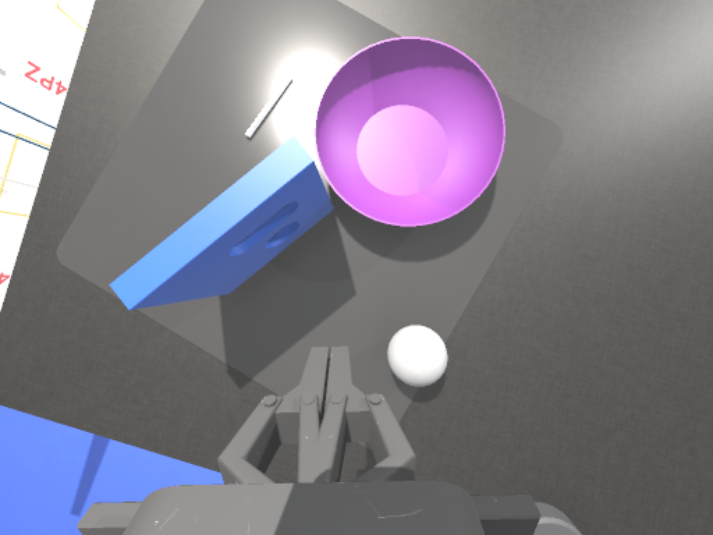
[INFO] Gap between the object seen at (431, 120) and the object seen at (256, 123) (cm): 6.6
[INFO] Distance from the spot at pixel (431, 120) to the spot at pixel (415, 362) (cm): 24.8
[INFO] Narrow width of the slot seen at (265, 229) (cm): 2.5
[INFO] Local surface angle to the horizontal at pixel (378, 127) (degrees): 0
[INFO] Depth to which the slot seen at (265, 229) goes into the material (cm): 0.7
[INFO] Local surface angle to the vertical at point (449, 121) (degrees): 59
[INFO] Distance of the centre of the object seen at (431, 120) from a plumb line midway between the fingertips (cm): 18.7
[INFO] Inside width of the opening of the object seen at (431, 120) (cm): 17.3
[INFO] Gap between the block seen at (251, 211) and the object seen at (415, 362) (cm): 14.0
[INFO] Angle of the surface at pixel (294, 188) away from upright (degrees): 0
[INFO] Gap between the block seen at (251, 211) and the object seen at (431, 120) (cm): 0.7
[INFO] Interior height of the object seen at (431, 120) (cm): 4.0
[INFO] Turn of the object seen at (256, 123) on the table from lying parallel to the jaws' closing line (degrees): 54
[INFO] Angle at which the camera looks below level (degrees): 89
